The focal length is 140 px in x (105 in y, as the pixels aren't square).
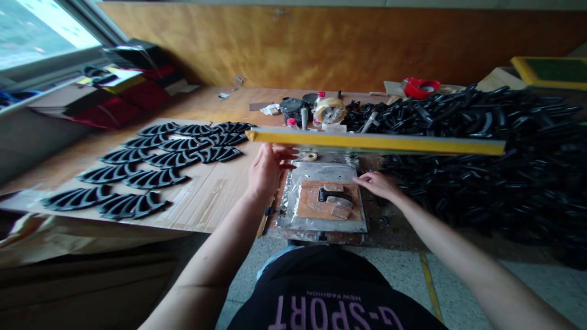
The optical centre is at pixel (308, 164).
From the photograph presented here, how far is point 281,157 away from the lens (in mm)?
299

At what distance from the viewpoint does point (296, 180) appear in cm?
51.8

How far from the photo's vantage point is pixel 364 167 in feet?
2.101

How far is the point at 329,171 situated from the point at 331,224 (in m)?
0.233

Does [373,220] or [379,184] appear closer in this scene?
[379,184]

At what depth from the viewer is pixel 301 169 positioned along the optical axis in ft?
1.787

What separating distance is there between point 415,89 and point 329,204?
2.757 feet

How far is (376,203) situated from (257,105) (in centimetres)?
104.5

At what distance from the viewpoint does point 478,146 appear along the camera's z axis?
0.450ft

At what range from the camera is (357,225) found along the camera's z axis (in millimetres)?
427

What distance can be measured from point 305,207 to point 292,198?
0.058 metres

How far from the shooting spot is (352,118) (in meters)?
0.784

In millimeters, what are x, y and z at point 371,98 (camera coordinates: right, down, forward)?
(447, -621, 1015)

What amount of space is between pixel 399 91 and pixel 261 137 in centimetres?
95.9

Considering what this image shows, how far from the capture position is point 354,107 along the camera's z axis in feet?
3.092

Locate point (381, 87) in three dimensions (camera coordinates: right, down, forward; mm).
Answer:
(531, -750, 1044)

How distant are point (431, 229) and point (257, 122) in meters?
0.921

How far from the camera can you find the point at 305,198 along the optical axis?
47.1 cm

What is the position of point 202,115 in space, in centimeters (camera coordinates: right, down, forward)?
(-67.8, -41.9, 91.5)
